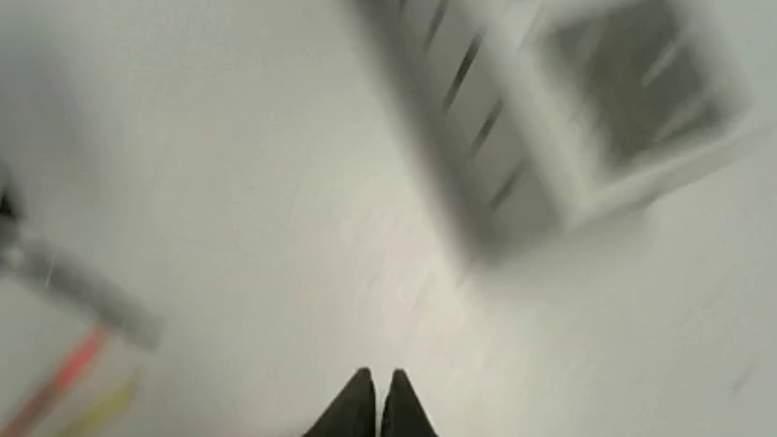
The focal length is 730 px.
Determine whether the gripper is lined up with the white organizer at (488, 2) to a tolerance of 2.5cm. (yes/no)
No
How far forward must the end effector still travel before its fingertips draw level with the white organizer at (488, 2), in centimetres? Digits only.
23.7
